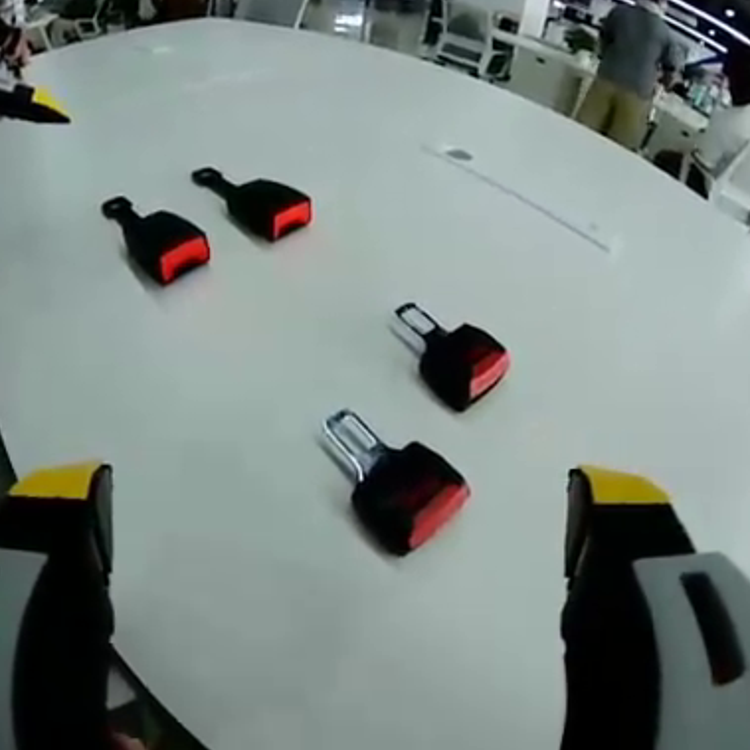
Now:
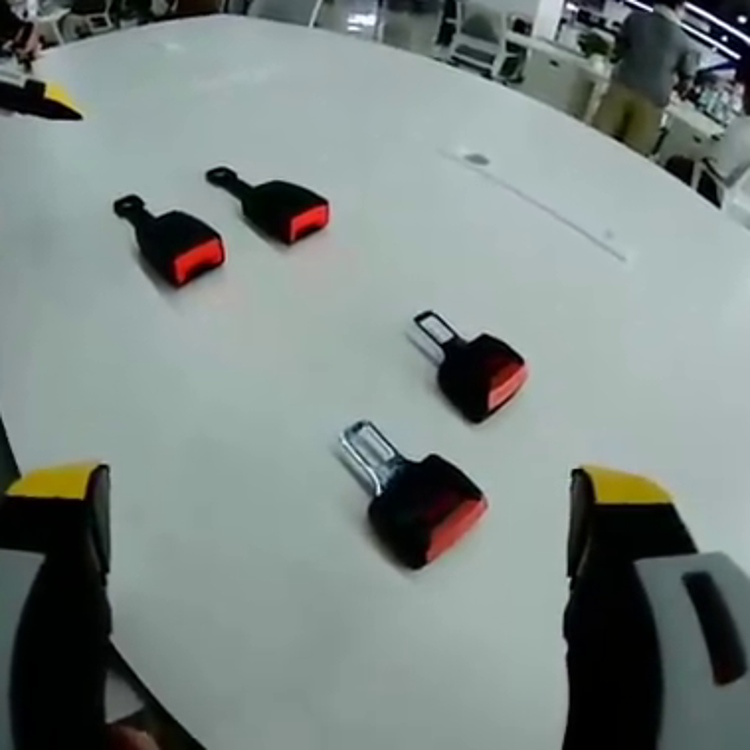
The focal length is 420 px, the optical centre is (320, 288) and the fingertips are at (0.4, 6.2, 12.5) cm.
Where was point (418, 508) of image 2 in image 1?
[400, 495]
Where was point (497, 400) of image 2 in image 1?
[479, 389]
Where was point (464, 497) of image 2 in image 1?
[446, 483]
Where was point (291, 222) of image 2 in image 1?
[275, 219]
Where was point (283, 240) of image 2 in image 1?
[267, 237]
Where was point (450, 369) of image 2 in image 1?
[431, 358]
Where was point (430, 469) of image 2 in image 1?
[412, 457]
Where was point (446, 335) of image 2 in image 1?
[427, 326]
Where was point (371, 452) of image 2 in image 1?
[353, 440]
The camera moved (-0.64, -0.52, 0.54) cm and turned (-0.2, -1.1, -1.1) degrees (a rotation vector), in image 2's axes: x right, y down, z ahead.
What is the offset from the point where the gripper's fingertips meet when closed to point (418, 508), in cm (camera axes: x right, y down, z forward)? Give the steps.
Match in image 1: (400, 495)
Lens distortion: too large to triangulate
Depth ≈ 17.7 cm
Right of the camera ≈ 4.7 cm
Down from the camera ≈ 10.6 cm
Offset = (right, down, depth) − fingertips = (4.7, 10.6, 17.7) − (0.4, 6.2, 12.5) = (4.3, 4.4, 5.2) cm
If I closed now, would that point be between the fingertips? no
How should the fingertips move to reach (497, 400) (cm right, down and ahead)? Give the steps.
Match in image 1: (479, 389)
Lens distortion: too large to triangulate
Depth ≈ 23.6 cm
Right of the camera ≈ 10.9 cm
Down from the camera ≈ 6.9 cm
Offset = (right, down, depth) − fingertips = (10.9, 6.9, 23.6) − (0.4, 6.2, 12.5) = (10.5, 0.7, 11.1) cm
If I closed now, would that point be between the fingertips? no
